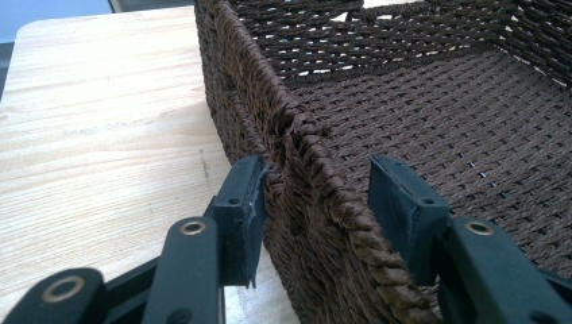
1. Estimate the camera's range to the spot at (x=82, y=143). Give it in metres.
About 0.236 metres.
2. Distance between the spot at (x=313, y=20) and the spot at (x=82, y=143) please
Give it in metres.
I'd say 0.217 metres.
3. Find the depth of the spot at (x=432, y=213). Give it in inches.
Its depth is about 2.9 inches.
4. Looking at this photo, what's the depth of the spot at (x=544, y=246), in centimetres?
20.0 centimetres or so.
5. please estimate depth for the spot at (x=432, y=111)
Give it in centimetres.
Its depth is about 28.1 centimetres.
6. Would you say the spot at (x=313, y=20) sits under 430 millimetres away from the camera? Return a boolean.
true
